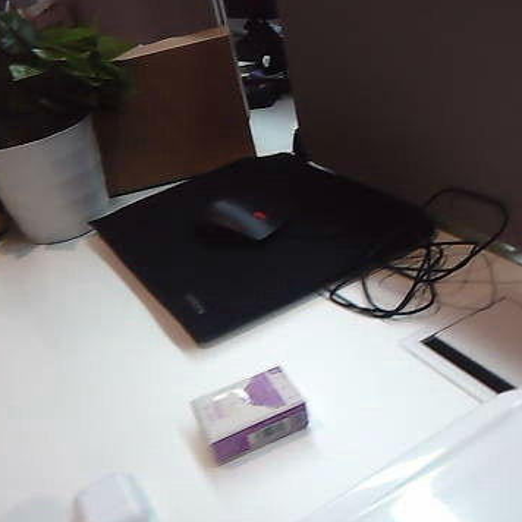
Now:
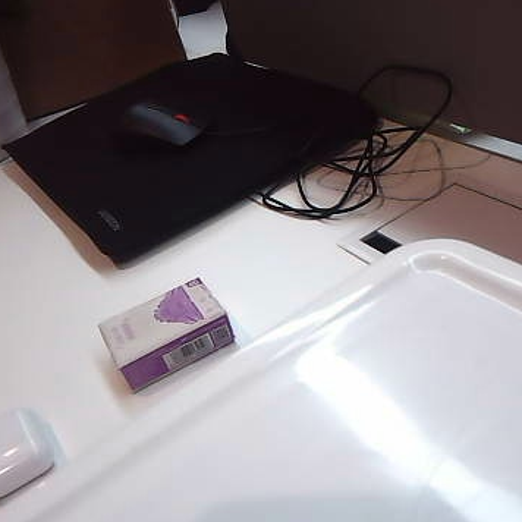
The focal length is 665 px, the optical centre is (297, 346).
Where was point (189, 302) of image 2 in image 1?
[272, 389]
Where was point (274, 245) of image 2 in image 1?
[342, 339]
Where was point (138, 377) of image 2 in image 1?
[225, 453]
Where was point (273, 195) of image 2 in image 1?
[339, 292]
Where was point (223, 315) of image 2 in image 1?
[302, 404]
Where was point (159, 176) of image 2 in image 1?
[237, 266]
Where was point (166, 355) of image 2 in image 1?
[250, 435]
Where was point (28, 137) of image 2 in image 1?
[113, 215]
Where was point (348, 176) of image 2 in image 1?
[408, 281]
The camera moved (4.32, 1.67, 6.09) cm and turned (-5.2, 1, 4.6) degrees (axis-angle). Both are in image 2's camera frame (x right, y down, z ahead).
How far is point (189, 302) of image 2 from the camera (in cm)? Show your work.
In image 1: (272, 389)
Lens distortion: small
With the camera's turn undone = (272, 389) rotated by (5.2, -1, -4.6) degrees = (262, 331)
Shift in x = 262 - 189 = 73 px
Pixels from centre = 262 - 297 = -35 px
Depth = (focal length * move right - pixels from centre * move ahead) / shift = (665 * 4.32 - (-35) * 6.09) / 73 = (2872.8 - (-213.15)) / 73 = 3085.95 / 73 = 42.3 cm
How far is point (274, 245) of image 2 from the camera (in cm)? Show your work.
In image 1: (342, 339)
Lens distortion: small
With the camera's turn undone = (342, 339) rotated by (5.2, -1, -4.6) degrees = (327, 275)
Shift in x = 327 - 274 = 53 px
Pixels from centre = 327 - 297 = 30 px
Depth = (focal length * move right - pixels from centre * move ahead) / shift = (665 * 4.32 - 30 * 6.09) / 53 = (2872.8 - 182.7) / 53 = 2690.1 / 53 = 50.8 cm
